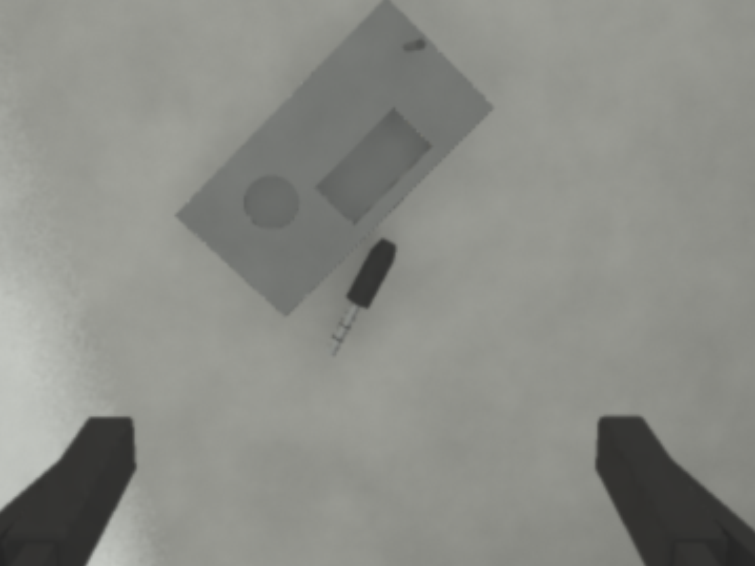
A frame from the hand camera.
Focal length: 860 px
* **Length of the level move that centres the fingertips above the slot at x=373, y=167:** 2.0 cm
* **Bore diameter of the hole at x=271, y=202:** 2.6 cm
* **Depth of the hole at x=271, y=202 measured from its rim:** 0.6 cm
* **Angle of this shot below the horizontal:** 75 deg
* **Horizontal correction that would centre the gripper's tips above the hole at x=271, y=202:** 3.1 cm
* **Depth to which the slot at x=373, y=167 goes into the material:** 1.0 cm
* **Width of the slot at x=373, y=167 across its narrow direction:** 2.6 cm
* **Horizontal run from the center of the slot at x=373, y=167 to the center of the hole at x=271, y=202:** 5.1 cm
